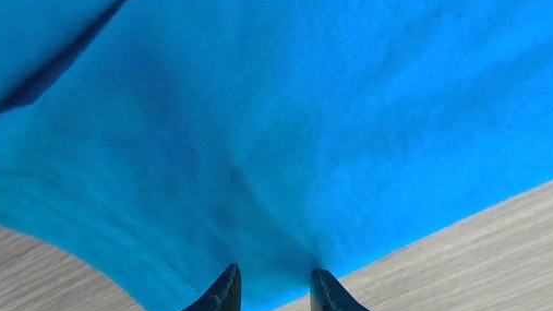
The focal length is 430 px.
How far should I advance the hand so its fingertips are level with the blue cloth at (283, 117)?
1.9 cm

